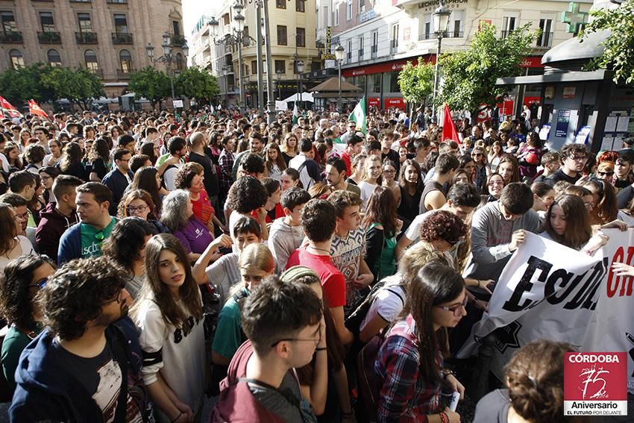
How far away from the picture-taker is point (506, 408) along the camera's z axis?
1.51 meters

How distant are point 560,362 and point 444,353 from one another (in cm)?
69

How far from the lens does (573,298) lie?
2758 mm

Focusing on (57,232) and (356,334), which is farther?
(57,232)

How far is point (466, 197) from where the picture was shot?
10.7 feet

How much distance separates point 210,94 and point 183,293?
35.0m

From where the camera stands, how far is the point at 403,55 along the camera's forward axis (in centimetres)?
2652

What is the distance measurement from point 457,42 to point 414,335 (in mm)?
26155

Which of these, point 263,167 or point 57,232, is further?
point 263,167

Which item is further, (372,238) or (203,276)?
(372,238)

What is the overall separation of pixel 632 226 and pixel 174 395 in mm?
4085

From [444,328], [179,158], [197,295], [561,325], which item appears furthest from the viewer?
[179,158]

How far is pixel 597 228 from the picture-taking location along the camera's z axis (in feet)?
10.1

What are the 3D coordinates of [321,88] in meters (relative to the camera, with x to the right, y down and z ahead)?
(0.22, -6.56, 19.73)

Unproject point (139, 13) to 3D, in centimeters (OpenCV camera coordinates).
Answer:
(-2009, -2242, 4200)

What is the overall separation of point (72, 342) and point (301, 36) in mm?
44510

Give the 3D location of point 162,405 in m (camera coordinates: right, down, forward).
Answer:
(-0.87, 1.09, 2.09)

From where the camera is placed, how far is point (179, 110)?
31.5m

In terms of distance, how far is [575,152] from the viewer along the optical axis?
4.80 meters

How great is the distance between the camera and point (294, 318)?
148cm

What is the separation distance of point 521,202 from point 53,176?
5.64m

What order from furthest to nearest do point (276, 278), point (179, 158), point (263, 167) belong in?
point (179, 158)
point (263, 167)
point (276, 278)

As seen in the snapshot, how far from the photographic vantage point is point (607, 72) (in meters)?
7.83
